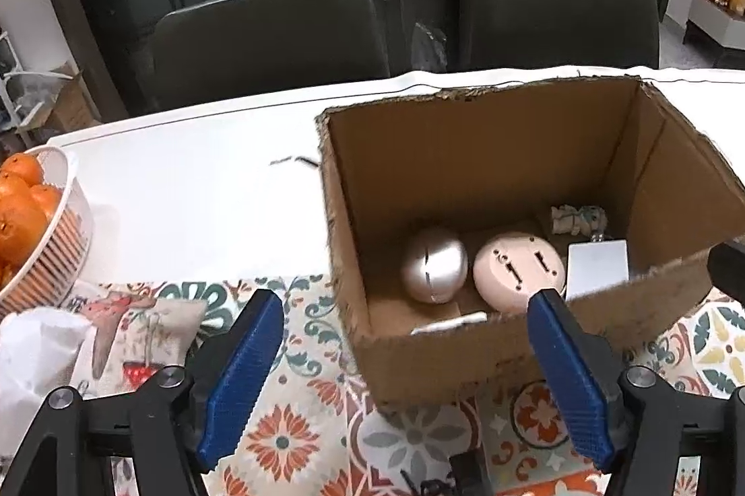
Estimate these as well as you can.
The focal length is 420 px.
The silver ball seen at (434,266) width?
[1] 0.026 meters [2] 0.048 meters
2
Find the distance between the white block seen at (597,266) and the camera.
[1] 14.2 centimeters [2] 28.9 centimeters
2
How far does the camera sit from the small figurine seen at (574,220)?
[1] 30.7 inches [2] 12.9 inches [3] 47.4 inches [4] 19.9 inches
2
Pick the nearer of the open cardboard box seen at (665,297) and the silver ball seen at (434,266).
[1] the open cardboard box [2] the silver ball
1
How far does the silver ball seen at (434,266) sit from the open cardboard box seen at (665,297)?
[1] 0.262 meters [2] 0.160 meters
2
